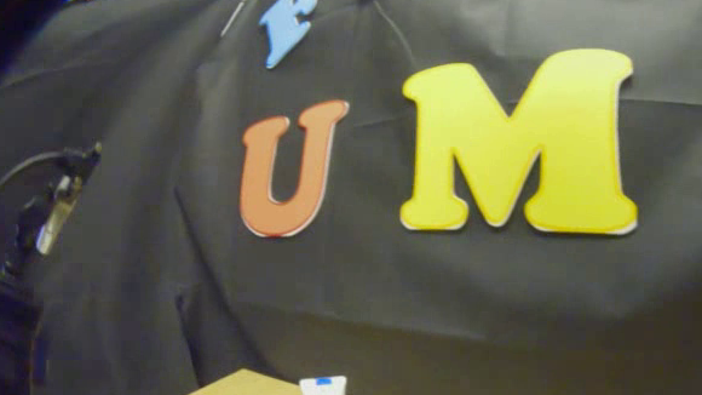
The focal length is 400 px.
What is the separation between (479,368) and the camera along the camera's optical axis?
1.571ft

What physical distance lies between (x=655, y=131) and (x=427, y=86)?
36.1 cm

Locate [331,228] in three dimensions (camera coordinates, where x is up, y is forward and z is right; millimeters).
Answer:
(-62, 716, -36)

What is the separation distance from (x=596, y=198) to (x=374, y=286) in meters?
0.371

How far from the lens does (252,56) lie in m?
1.063

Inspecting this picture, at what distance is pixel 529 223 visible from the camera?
477 millimetres

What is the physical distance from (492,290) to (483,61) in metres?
0.410

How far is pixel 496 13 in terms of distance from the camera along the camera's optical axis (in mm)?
588

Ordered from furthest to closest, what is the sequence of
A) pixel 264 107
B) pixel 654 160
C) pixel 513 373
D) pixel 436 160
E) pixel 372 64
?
pixel 264 107 > pixel 372 64 > pixel 436 160 > pixel 513 373 > pixel 654 160

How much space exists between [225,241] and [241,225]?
80mm

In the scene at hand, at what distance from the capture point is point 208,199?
3.404 ft

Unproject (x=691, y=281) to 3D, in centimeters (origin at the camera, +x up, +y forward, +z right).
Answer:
(-9.4, 32.5, 40.3)

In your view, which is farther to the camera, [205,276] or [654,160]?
[205,276]

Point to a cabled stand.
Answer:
(24, 267)

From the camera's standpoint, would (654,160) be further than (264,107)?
No

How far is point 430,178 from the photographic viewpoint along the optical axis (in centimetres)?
58.7

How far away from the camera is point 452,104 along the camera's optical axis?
0.590 m

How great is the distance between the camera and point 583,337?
0.398m
